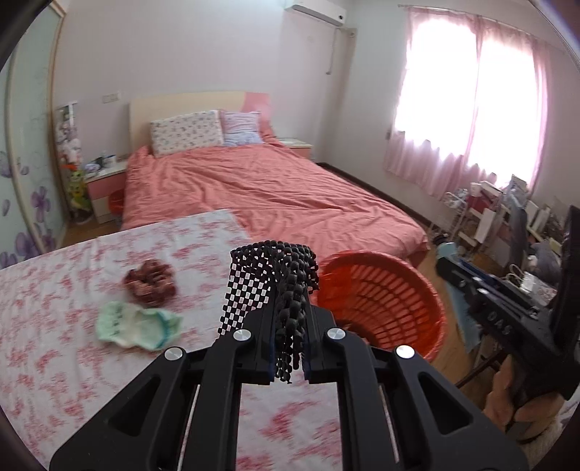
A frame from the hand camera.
(1) Tell me: the spot at <137, 319> or the spot at <285, 150>, which is nearer the camera?
a: the spot at <285, 150>
b: the spot at <137, 319>
Solution: b
(2) Let me know the depth of the spot at <252, 107>.
a: 1.47 m
b: 2.09 m
c: 2.98 m
Solution: b
(3) Tell me the distance from the viewpoint to the spot at <267, 63>.
a: 0.90 m
b: 1.95 m
c: 0.41 m
Solution: b
(4) Give me the direct distance from the spot at <140, 102> to the spot at <450, 144>.
a: 3.02 m
b: 1.58 m
Solution: a
(5) Which would the camera see as farther away: the spot at <450, 144> or the spot at <140, 102>?
a: the spot at <450, 144>
b: the spot at <140, 102>
Solution: a
(6) Depth of the spot at <406, 357> from the viewer?
a: 0.13 m
b: 0.06 m
Solution: b
(7) Estimate how far the spot at <406, 357> lies from the spot at <267, 63> in the physical scene.
a: 2.74 m
b: 0.68 m
c: 1.73 m
d: 1.09 m
Solution: a
